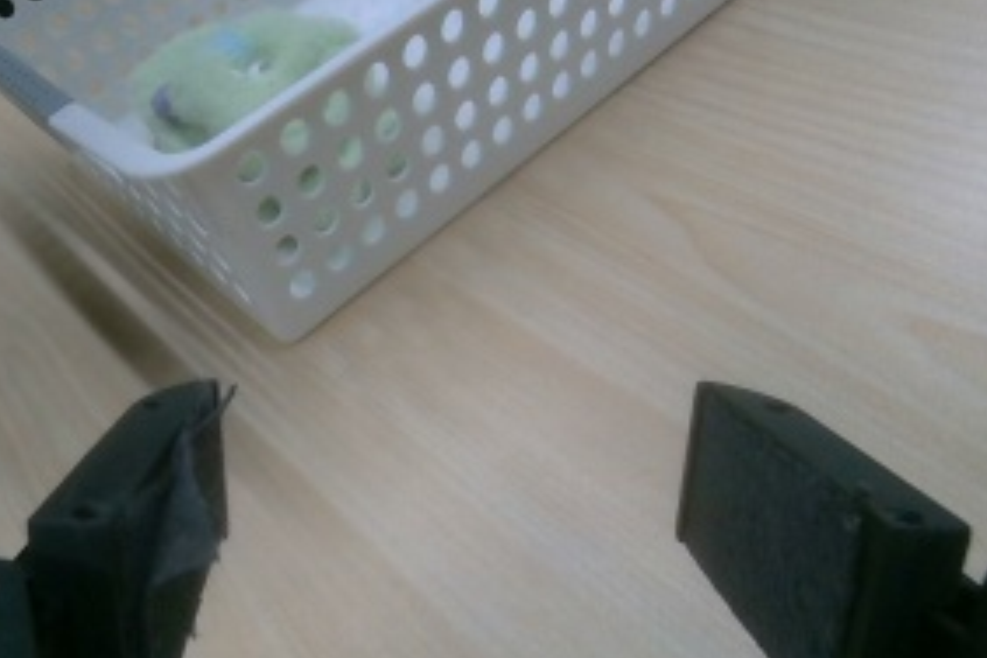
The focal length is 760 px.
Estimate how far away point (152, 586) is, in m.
0.075
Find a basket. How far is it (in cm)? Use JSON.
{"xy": [502, 43], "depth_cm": 23.9}
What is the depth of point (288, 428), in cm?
23.4
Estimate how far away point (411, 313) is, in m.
0.251
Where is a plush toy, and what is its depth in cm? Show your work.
Pixel: (229, 64)
Edge pixels: (143, 121), (304, 14)
Apparent span = √((304 − 143)² + (121 − 14)²) = 193 px
Real span ≈ 7.6 cm
Distance = focal length × real span / apparent span = 760 × 7.6 / 193 = 29.9 cm
